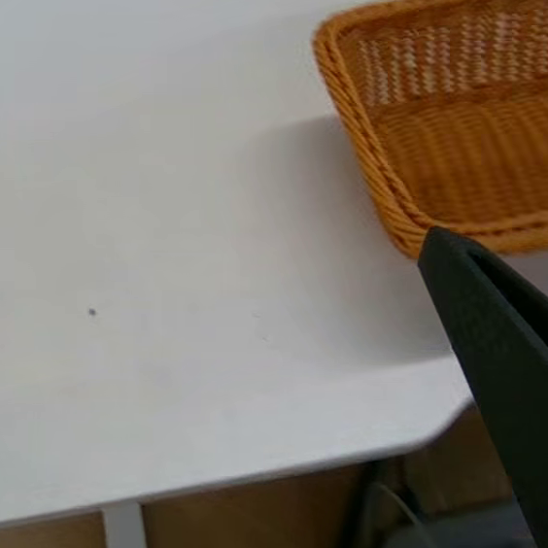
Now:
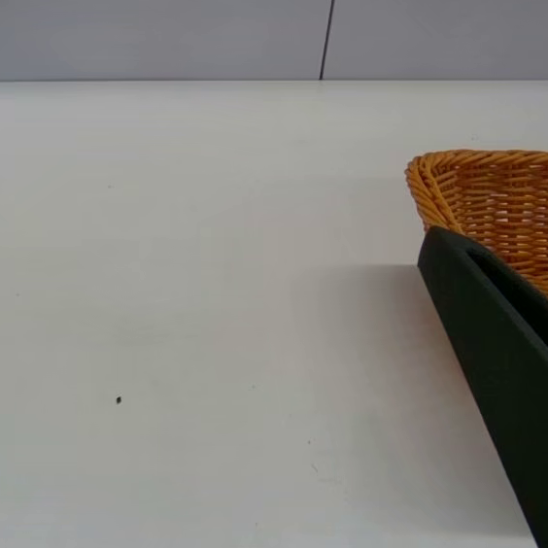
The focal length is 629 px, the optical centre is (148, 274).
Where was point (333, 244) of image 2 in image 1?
[258, 106]
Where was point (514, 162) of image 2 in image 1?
[414, 9]
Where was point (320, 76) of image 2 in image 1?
out of view
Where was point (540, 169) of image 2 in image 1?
[439, 9]
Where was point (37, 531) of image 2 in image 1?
[53, 438]
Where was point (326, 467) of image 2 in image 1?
[272, 334]
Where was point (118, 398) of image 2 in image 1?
[91, 310]
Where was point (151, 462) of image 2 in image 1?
[130, 361]
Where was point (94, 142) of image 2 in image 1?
[8, 31]
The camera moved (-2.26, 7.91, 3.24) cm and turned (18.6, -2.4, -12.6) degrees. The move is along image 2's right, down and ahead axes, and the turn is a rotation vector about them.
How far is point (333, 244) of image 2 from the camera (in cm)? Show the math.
Same point in image 1: (258, 106)
Lens distortion: small
Without the rotation = (258, 106) rotated by (-18.6, 2.4, 12.6) degrees = (293, 342)
Parallax in y = 342 - 244 = 98 px
Pixels from centre = 342 - 274 = 68 px
Depth = (focal length * move down - pixels from centre * move ahead) / parallax = (629 * 7.91 - 68 * 3.24) / 98 = (4975.39 - 220.32) / 98 = 4755.07 / 98 = 48.5 cm
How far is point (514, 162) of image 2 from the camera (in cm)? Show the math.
Same point in image 1: (414, 9)
Lens distortion: small
Without the rotation = (414, 9) rotated by (-18.6, 2.4, 12.6) degrees = (455, 286)
Parallax in y = 286 - 162 = 124 px
Pixels from centre = 286 - 274 = 12 px
Depth = (focal length * move down - pixels from centre * move ahead) / parallax = (629 * 7.91 - 12 * 3.24) / 124 = (4975.39 - 38.88) / 124 = 4936.51 / 124 = 39.8 cm
